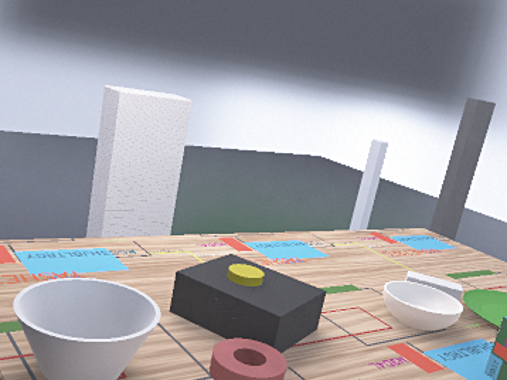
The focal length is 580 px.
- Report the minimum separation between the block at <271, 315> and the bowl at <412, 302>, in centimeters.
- approx. 11.4 centimetres
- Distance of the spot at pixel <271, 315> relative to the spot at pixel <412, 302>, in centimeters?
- approx. 30.0 centimetres
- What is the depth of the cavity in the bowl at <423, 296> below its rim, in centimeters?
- approx. 2.6 centimetres
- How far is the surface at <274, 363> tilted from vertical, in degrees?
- approx. 89°
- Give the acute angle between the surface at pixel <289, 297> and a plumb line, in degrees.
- approx. 90°
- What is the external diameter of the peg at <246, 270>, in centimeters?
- approx. 4.0 centimetres
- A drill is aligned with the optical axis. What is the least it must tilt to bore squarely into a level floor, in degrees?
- approx. 78°
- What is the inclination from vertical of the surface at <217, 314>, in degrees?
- approx. 0°
